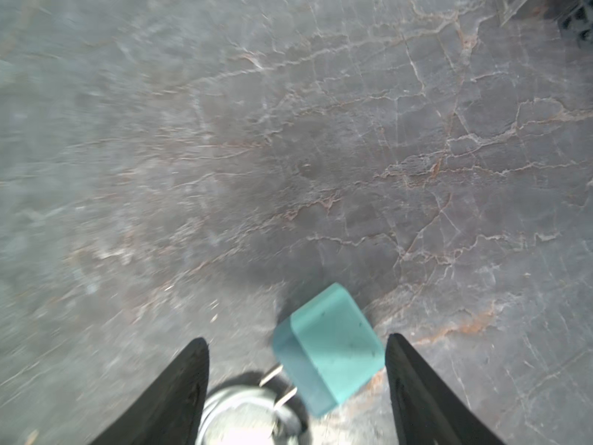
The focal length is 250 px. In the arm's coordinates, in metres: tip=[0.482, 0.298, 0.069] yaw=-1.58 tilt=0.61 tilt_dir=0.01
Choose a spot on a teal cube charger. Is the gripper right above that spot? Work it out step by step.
Teal cube charger: pixel (328, 349)
Spot straight below the gripper: (296, 336)
Offset right in the image ≈ 0.016 m
Offset up in the image ≈ -0.006 m
Image right, in the arm's axes = (cos(yaw), sin(yaw)) = (cos(-1.58), sin(-1.58)) = (-0.009, -1.000)
Image up, in the arm's axes = (-sin(yaw), cos(yaw)) = (1.000, -0.009)
Move = offset right × image right + offset up × image up = 0.016 × (-0.009, -1.000) + (-0.006) × (1.000, -0.009) = (-0.006, -0.016) m
Target = tip + move = (0.482, 0.298) + (-0.006, -0.016) = (0.476, 0.282) m
Length of the move = √((-0.006)² + (-0.016)²) = 0.017 m
Lined up (within 0.02 m)? 0.017 < 0.02, so yes
